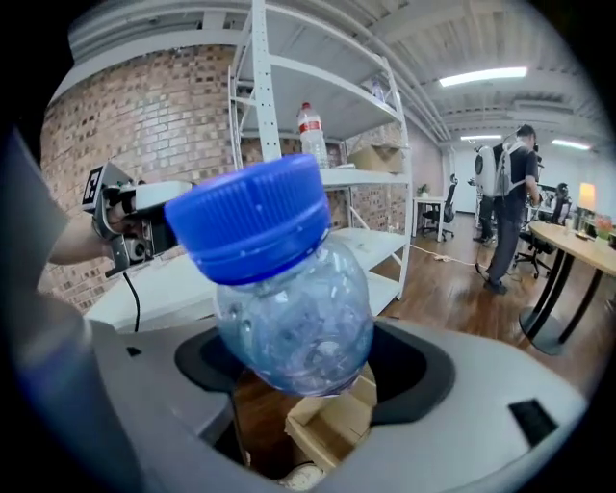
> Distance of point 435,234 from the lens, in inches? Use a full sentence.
Along the camera's viewing axis, point 435,234 is 94.7 in out.
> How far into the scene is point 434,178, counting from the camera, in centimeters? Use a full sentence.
Point 434,178 appears at a camera distance of 313.9 cm.
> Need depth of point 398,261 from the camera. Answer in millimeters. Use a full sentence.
The distance from the camera to point 398,261 is 1083 mm.
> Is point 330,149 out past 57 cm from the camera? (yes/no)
Yes
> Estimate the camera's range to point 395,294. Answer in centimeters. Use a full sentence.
The camera is separated from point 395,294 by 103.8 cm.
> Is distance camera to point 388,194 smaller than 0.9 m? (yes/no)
No
